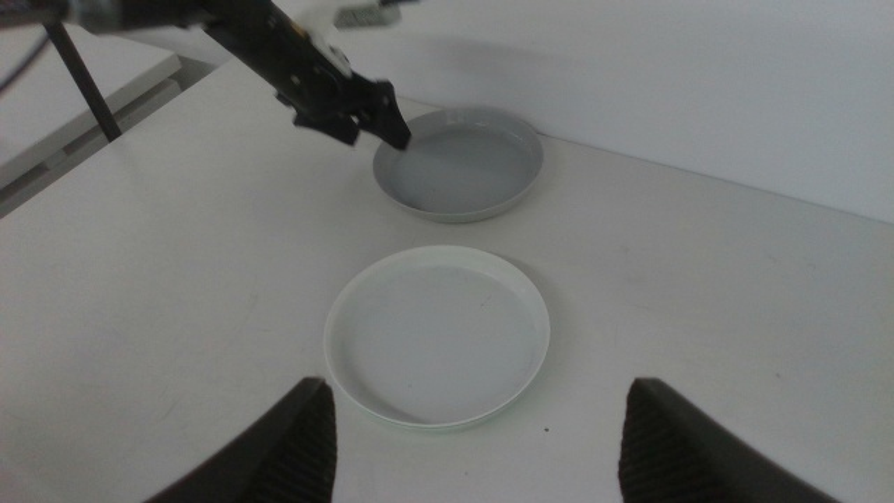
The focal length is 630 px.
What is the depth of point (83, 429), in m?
0.50
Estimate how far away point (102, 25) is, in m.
0.43
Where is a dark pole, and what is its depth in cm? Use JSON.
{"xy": [60, 39], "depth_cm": 69.0}
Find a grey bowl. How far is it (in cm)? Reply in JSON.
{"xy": [464, 173], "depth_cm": 68.9}
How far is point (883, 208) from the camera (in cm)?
58.8
